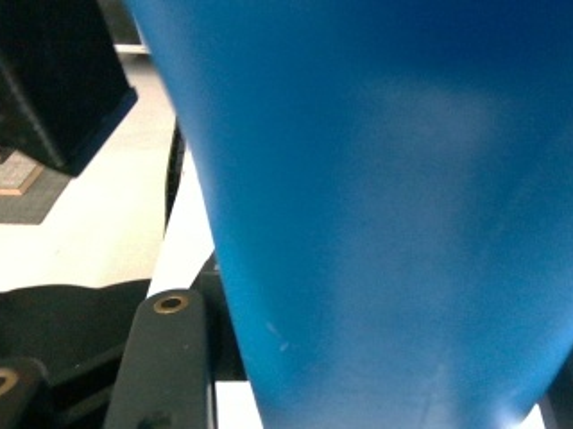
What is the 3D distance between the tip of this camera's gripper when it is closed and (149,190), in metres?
1.243

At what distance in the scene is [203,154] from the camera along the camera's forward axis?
0.163 ft

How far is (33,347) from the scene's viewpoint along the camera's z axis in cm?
29.4

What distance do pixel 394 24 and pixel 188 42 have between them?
20 millimetres

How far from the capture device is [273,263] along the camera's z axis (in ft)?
0.177

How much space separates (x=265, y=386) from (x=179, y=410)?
0.074 feet

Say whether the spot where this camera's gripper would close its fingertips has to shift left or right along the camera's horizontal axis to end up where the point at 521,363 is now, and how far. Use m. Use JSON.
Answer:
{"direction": "right", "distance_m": 0.019}

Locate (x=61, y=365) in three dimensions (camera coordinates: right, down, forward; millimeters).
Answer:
(-156, 106, 285)

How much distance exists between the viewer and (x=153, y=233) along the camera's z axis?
1.136 m

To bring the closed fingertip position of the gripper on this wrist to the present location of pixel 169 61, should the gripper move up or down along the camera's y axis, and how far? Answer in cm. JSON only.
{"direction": "up", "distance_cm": 2.5}

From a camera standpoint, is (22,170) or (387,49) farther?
(22,170)

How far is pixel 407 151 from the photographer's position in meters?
0.040

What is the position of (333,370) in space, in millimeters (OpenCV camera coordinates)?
(8, 26, 64)

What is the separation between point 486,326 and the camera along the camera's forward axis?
0.174 feet

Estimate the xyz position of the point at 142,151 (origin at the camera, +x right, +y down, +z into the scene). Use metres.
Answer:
(-0.503, -0.224, 1.416)

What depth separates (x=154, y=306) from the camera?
78mm

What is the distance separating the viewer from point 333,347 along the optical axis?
0.061 meters

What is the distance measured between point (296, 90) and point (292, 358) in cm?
4.5

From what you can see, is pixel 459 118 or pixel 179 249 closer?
pixel 459 118

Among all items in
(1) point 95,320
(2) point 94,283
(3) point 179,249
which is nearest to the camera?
(3) point 179,249

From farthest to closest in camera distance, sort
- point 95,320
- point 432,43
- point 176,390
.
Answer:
1. point 95,320
2. point 176,390
3. point 432,43

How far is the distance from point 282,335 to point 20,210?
4.520 ft

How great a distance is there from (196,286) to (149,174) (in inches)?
51.83

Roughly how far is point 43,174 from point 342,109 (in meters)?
1.506

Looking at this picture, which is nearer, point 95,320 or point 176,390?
point 176,390

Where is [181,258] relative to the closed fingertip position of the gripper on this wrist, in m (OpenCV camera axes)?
(-0.082, 0.018, 0.130)

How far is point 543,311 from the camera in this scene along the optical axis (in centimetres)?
5.2
